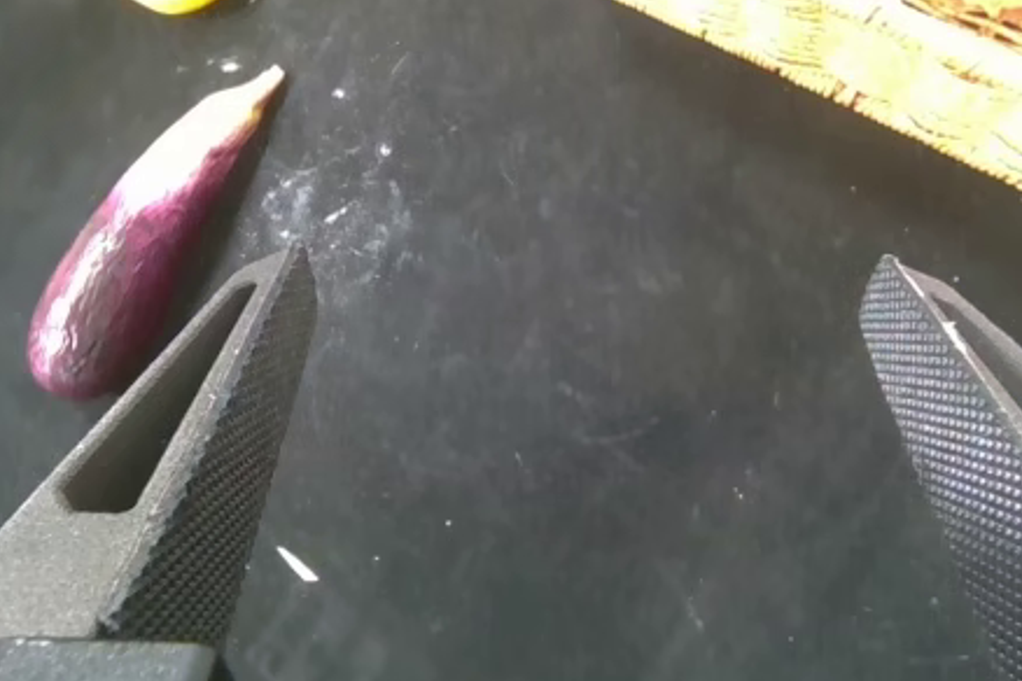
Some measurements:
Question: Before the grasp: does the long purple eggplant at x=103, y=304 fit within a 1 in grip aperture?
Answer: no

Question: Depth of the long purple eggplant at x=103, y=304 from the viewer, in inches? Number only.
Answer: 12.7

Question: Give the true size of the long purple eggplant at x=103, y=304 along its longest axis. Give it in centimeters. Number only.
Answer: 14.5

